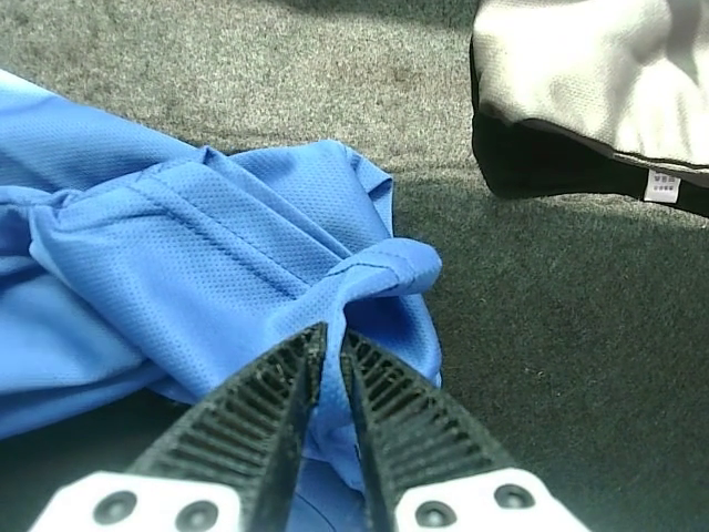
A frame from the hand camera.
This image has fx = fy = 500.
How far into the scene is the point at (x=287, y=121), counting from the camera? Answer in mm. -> 222 mm
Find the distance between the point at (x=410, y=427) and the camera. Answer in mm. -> 96 mm
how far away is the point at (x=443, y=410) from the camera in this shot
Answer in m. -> 0.099 m
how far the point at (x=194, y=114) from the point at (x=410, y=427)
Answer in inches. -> 6.9 in
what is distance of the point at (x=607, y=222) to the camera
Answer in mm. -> 227 mm
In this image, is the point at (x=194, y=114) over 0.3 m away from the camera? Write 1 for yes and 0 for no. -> 0
